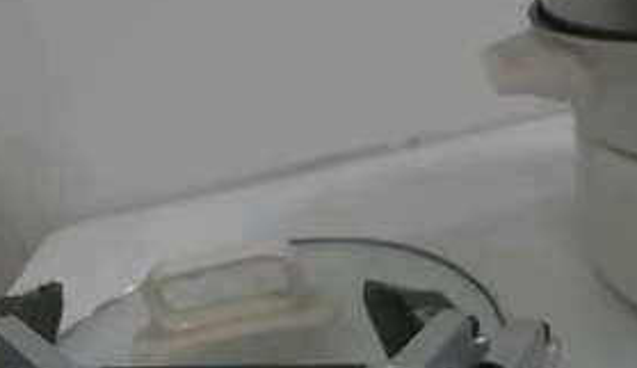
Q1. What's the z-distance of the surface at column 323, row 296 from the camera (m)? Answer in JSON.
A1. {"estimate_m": 0.429}

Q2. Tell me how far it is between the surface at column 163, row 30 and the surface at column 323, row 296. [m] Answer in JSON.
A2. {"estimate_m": 0.349}

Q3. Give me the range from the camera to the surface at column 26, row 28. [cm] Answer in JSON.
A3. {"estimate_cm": 66.6}

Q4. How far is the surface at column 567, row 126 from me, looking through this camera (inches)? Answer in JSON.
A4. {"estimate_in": 26.9}

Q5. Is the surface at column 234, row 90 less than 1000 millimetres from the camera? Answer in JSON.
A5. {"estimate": true}

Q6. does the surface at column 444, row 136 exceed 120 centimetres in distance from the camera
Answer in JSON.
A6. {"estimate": false}

